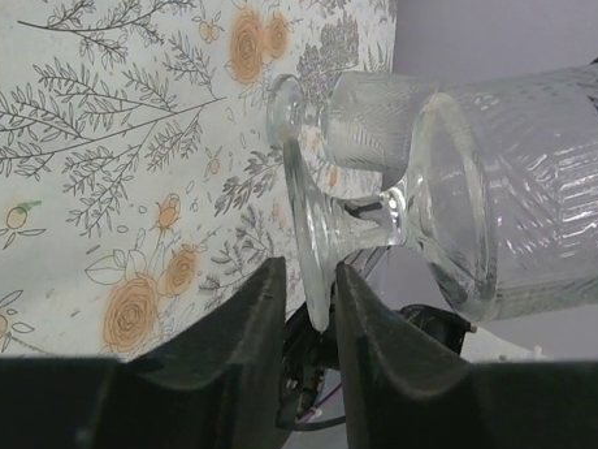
### How much extra depth does point 11,29 have over point 467,98?
A: 42 mm B: 19 mm
A

### Report the depth value at point 107,275.
A: 238 mm B: 115 mm
A

### Point 315,423 — depth?
A: 183 mm B: 322 mm C: 569 mm
C

